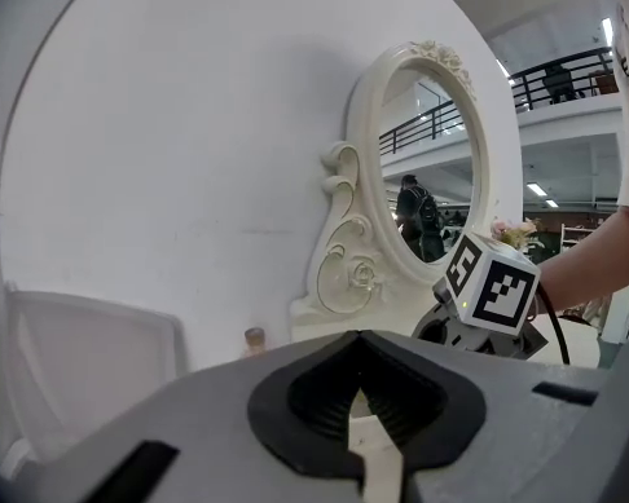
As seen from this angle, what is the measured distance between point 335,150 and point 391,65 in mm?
263

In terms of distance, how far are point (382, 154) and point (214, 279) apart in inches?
15.65

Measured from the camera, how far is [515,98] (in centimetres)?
158.1

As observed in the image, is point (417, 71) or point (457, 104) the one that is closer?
point (417, 71)

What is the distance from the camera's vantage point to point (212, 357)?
13.41 inches

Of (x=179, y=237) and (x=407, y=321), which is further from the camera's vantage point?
(x=407, y=321)

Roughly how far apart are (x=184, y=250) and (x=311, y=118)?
0.32 m

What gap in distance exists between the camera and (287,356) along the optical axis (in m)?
0.08

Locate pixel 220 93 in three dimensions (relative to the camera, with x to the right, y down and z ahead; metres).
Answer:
(-0.177, -0.267, 0.275)

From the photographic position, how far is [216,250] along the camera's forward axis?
1.056 feet

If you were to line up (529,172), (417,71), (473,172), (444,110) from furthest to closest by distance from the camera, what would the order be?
(529,172), (473,172), (444,110), (417,71)

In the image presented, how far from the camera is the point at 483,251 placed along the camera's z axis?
12.6cm

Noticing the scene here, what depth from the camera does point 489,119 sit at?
44.3 centimetres

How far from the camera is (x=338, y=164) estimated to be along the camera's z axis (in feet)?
1.06

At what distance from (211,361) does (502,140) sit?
118.5 cm

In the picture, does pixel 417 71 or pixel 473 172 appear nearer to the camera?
pixel 417 71

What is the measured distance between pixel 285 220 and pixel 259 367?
294mm

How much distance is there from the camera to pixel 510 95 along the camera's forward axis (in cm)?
56.9

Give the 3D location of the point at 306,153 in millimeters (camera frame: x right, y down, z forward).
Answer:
(-20, -179, 336)

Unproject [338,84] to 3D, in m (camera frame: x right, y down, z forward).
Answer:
(0.035, -0.347, 0.325)

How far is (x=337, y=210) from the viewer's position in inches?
13.42

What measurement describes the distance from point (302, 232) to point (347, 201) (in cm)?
9.9

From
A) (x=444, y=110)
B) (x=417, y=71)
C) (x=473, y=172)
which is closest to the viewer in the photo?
(x=417, y=71)
